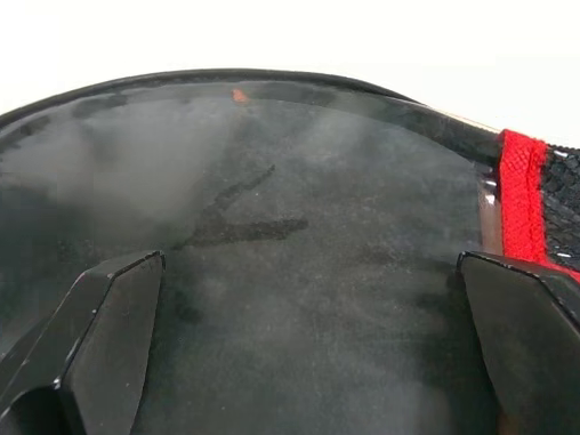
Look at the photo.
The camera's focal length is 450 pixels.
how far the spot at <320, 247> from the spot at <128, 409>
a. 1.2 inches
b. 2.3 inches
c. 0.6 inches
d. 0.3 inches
b
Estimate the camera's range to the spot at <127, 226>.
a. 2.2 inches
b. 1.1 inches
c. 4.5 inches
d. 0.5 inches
c
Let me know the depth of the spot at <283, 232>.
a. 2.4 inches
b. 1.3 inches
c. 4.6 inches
c
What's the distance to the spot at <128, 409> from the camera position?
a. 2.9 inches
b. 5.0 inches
a
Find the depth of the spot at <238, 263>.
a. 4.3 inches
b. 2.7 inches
a
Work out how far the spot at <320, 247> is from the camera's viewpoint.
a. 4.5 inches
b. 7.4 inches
a
